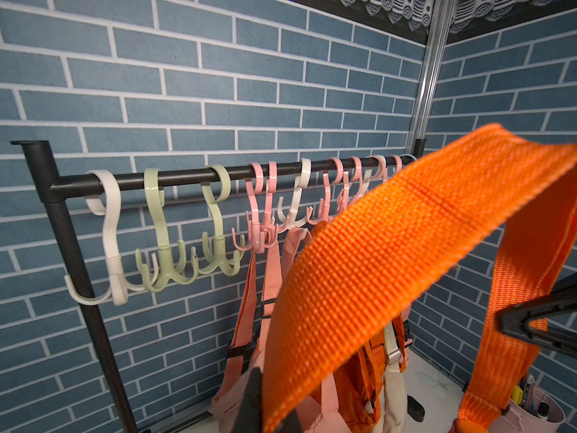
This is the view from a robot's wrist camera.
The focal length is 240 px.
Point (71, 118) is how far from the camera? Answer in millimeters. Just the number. 338
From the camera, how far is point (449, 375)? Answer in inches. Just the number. 31.6
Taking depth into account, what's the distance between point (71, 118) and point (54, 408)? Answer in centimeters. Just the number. 51.9
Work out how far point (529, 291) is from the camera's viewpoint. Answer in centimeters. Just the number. 17.8
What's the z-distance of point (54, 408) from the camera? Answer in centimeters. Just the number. 41.7
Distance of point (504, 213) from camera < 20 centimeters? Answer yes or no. yes
